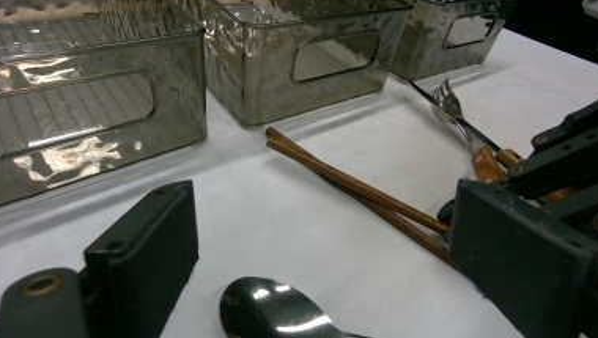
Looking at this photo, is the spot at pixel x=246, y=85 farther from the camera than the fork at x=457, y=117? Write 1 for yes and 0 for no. 0
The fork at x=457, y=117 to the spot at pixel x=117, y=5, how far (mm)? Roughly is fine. 310
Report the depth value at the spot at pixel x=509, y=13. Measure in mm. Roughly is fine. 371
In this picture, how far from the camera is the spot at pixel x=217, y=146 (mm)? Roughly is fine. 234
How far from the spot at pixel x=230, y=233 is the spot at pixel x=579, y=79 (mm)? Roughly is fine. 470
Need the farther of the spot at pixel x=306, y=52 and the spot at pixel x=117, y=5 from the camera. spot at pixel x=117, y=5
